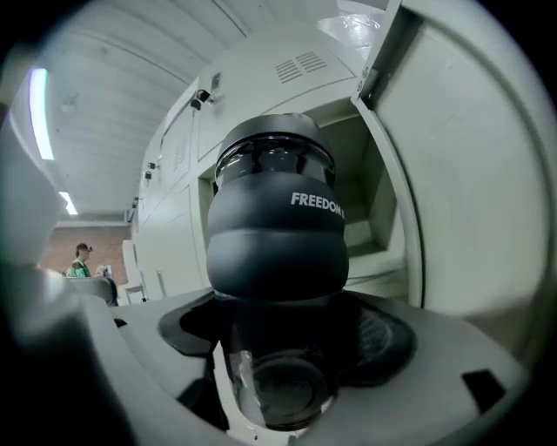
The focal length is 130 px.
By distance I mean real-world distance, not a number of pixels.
### Distance, the spot at (x=260, y=219) to the spot at (x=203, y=195)? Roughly is fine.
The actual distance between the spot at (x=260, y=219) and the spot at (x=203, y=195) is close to 18 cm.

### the depth at the spot at (x=203, y=195)? Roughly is fine.
Relative to the camera, the spot at (x=203, y=195) sits at a depth of 20 cm.

### How much distance separates the camera from the spot at (x=240, y=233)? Roughly is fine.
The camera is separated from the spot at (x=240, y=233) by 8 cm.

### Tell me if the spot at (x=166, y=274) is farther away than the spot at (x=300, y=253). (yes/no)
Yes.

### Could you tell me how far apart the spot at (x=240, y=233) and the spot at (x=243, y=196) really are? Roughly is fine.
Straight-line distance, the spot at (x=240, y=233) to the spot at (x=243, y=196): 2 cm.

